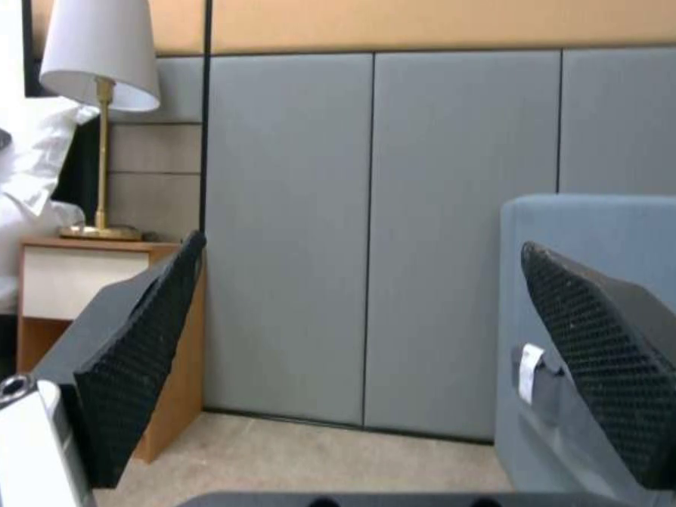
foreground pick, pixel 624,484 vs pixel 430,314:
pixel 624,484
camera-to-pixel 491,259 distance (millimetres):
1112
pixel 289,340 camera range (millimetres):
1204
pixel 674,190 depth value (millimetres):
1063
